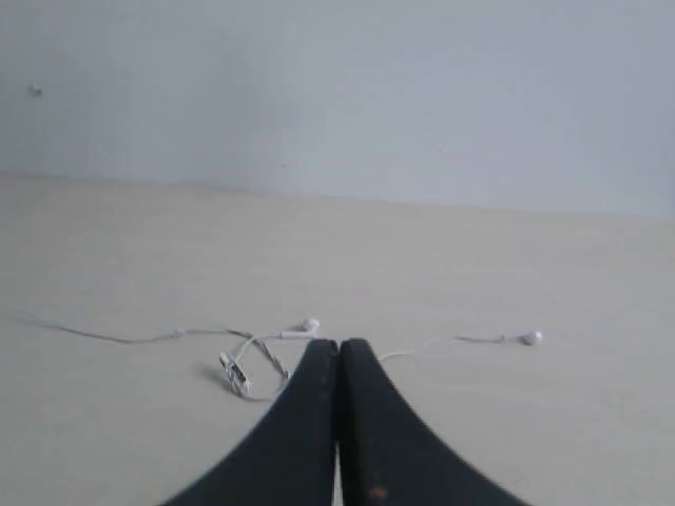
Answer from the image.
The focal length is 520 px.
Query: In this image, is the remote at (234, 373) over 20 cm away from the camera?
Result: Yes
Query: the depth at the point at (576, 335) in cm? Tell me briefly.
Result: The depth is 46.8 cm.
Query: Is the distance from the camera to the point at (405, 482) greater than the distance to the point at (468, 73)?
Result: No
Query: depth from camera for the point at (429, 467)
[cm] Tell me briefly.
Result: 6.9 cm.
